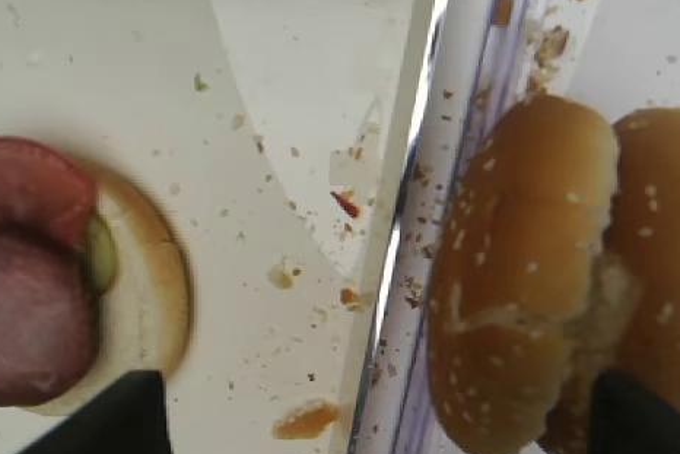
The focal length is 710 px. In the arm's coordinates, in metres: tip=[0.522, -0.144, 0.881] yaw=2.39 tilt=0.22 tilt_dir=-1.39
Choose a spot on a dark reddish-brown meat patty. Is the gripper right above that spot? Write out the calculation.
Dark reddish-brown meat patty: pixel (2, 324)
Spot straight below the gripper: (414, 324)
Gap right in the image ≈ -0.127 m
Gap up in the image ≈ -0.019 m
Image right, in the arm's axes = (cos(yaw), sin(yaw)) = (cos(2.39), sin(2.39)) = (-0.731, 0.683)
Image up, in the arm's axes = (-sin(yaw), cos(yaw)) = (-0.683, -0.731)
Move = gap right × image right + gap up × image up = -0.127 × (-0.731, 0.683) + (-0.019) × (-0.683, -0.731) = (0.106, -0.073) m
New position = tip + move = (0.522, -0.144) + (0.106, -0.073) = (0.628, -0.217) m
Length of the move = √(0.106² + (-0.073)²) = 0.129 m
Lined up (within 0.02 m)? 0.129 ≥ 0.02, so no
